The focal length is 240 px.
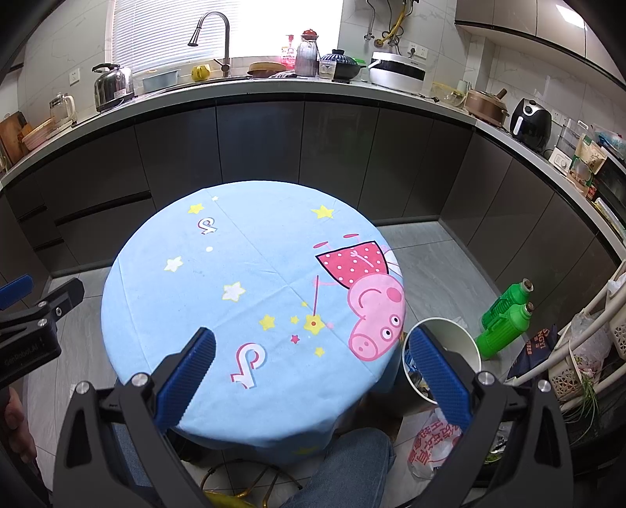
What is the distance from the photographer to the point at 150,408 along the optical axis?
53 mm

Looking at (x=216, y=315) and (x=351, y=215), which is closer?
(x=216, y=315)

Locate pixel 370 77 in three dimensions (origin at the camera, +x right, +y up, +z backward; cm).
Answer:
(31.6, 102.9, -103.6)

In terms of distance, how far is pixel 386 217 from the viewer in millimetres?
1399

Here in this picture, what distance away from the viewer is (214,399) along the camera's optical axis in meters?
0.242

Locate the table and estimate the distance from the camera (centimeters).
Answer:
[243,274], 38.5 centimeters

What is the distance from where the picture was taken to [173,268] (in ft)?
1.238

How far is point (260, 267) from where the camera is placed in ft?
1.309

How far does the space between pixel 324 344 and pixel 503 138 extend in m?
1.369

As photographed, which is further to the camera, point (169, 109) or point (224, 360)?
point (169, 109)

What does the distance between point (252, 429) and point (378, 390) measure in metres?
0.281

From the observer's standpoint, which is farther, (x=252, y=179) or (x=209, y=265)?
(x=252, y=179)

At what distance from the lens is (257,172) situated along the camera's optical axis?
960mm

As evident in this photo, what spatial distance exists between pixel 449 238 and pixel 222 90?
60.52 inches

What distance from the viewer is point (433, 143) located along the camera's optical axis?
106.8 centimetres

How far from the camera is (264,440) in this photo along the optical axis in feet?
0.720

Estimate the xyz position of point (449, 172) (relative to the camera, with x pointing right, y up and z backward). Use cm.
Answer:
(84.2, 54.7, -125.1)

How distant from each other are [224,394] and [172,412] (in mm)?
226

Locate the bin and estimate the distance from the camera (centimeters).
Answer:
(458,332), 45.3 centimeters
